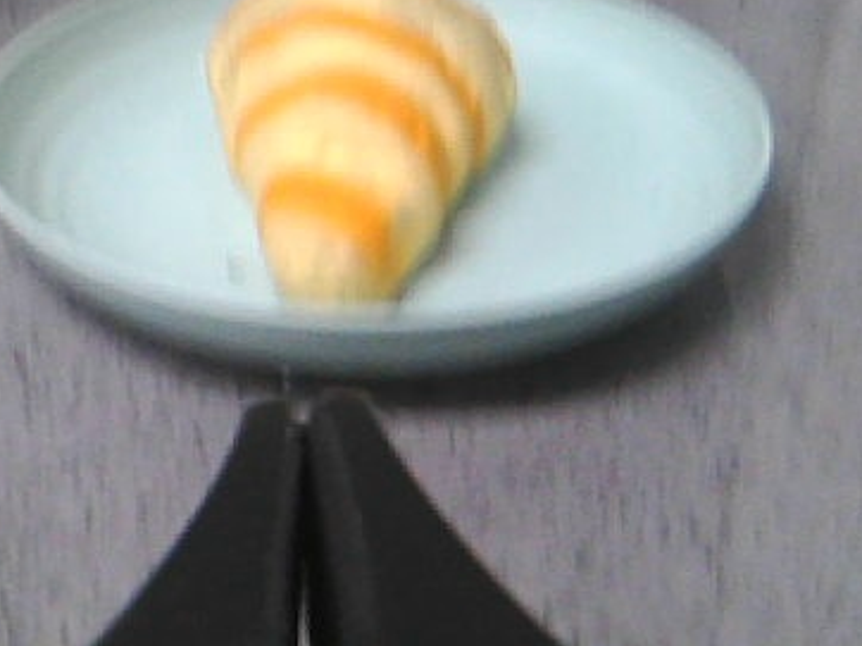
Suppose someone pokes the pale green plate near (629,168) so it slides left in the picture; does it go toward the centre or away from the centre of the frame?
Toward the centre

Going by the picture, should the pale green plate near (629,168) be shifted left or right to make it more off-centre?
Right

